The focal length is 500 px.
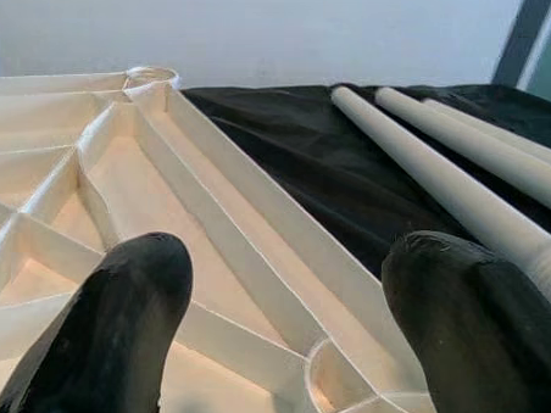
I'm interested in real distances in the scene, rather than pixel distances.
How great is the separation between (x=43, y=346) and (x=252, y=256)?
0.223 meters

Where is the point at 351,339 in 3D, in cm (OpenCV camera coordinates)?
(3.8, 6.6, 24.7)

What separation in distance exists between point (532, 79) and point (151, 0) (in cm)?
74.0

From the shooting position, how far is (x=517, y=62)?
0.925 meters

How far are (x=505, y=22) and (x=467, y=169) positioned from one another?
1.592 ft

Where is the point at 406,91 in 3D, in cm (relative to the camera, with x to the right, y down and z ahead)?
(19.0, -16.6, 74.4)

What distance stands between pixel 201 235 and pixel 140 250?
22.7cm

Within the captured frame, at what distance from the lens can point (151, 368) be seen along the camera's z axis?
0.246 ft

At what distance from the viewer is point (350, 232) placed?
365mm

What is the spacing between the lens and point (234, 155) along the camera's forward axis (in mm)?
395

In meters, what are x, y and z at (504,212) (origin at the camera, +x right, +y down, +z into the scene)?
(0.176, 0.005, 0.394)

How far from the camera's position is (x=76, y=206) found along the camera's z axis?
0.316m

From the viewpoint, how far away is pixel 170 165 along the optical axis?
379 millimetres

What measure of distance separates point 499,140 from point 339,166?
0.181m

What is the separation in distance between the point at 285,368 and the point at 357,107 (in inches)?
16.88

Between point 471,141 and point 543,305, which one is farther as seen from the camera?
point 471,141

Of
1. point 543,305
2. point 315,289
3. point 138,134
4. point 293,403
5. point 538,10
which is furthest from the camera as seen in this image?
point 538,10

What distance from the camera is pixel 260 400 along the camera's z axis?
0.213m

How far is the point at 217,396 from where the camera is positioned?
0.699 feet

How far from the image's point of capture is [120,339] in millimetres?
65

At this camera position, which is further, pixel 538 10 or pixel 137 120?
pixel 538 10

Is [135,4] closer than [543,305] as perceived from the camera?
No

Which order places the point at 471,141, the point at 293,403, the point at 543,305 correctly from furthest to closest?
the point at 471,141 → the point at 293,403 → the point at 543,305
